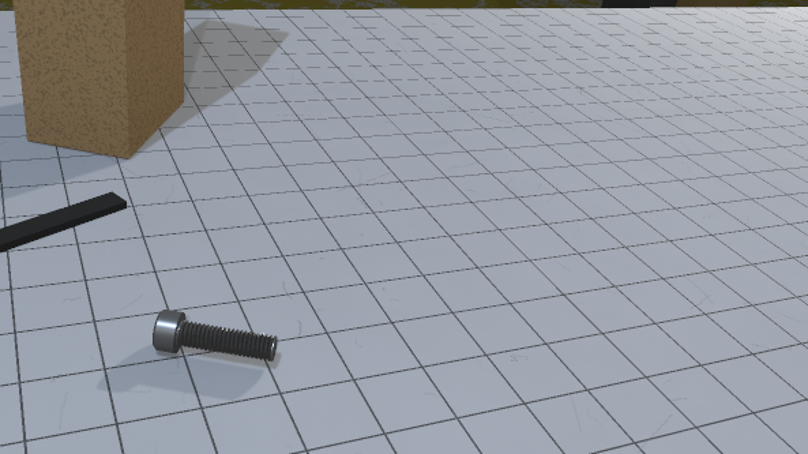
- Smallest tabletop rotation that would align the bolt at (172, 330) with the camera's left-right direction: 4 degrees
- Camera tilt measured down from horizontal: 30 degrees
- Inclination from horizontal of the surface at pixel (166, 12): 90 degrees
